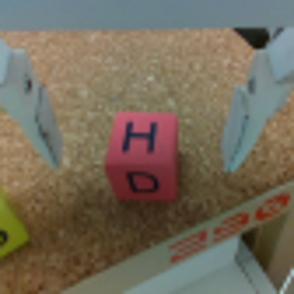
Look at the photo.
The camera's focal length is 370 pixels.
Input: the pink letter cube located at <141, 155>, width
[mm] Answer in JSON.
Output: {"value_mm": 35}
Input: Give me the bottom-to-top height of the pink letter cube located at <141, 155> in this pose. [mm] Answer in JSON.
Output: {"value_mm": 36}
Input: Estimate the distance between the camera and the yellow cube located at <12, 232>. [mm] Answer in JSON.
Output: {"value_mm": 187}
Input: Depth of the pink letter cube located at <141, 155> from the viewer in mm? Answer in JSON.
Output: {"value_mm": 184}
